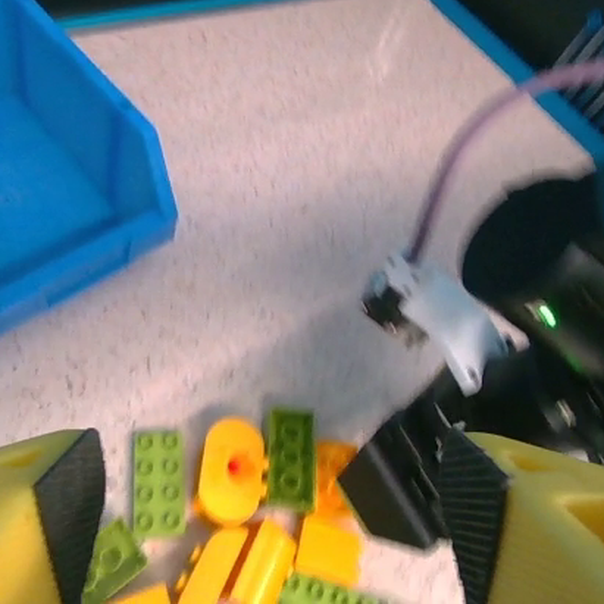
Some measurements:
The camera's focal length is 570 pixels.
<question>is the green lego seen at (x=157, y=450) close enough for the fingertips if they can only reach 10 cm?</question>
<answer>No.</answer>
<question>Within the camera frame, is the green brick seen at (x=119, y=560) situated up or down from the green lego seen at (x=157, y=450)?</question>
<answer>down</answer>
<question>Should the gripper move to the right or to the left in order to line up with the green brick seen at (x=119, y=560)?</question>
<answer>left</answer>
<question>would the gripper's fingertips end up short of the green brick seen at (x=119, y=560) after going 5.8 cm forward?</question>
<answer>Yes.</answer>
